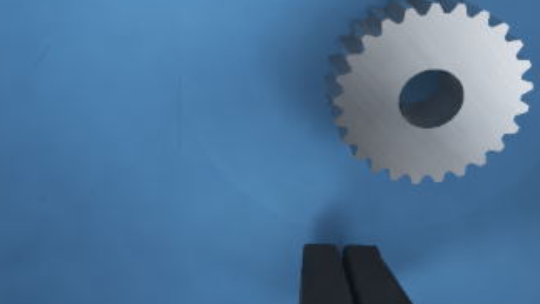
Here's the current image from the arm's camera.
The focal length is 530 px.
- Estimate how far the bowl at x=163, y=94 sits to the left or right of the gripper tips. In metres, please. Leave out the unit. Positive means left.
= 0.03
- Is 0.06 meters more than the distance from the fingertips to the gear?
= Yes.
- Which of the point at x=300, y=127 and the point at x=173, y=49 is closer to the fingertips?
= point at x=300, y=127
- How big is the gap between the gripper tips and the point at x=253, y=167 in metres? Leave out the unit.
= 0.03
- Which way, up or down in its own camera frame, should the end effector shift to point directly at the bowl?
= up
